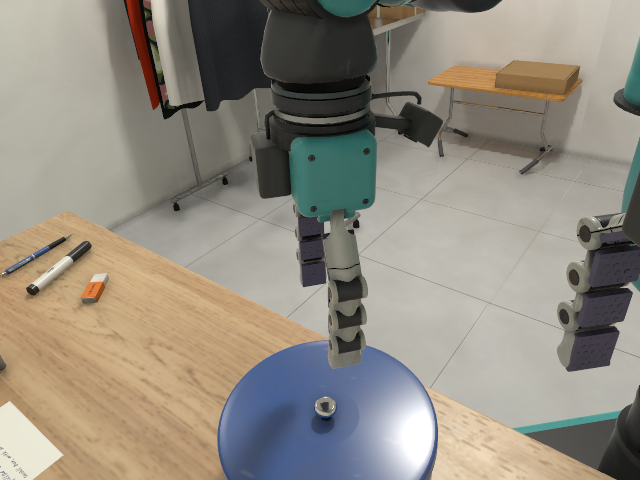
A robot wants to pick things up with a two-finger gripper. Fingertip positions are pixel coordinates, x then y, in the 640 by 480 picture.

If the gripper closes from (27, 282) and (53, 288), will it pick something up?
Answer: No

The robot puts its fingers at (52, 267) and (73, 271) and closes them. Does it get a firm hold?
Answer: Yes

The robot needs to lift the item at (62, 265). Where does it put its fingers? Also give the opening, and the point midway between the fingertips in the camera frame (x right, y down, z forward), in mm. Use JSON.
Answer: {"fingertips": [[59, 259], [83, 265]], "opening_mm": 56, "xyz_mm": [-425, 38, 843]}

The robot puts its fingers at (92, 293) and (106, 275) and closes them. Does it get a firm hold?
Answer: No

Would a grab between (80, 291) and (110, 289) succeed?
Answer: Yes

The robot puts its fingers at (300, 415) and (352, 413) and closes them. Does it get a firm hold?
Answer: Yes

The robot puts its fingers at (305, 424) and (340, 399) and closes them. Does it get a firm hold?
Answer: Yes

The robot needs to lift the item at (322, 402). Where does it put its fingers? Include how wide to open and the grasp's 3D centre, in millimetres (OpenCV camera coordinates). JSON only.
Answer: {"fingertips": [[303, 416], [349, 412]], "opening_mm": 41, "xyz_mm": [6, 158, 448]}

